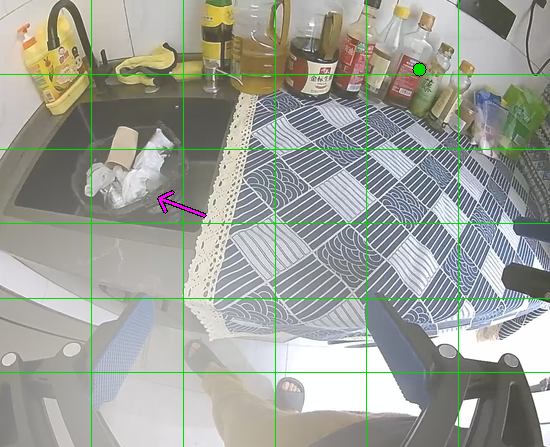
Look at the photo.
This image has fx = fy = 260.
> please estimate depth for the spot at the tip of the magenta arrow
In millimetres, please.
405
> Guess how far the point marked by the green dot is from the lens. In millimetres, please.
437
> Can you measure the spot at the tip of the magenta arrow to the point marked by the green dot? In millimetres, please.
592
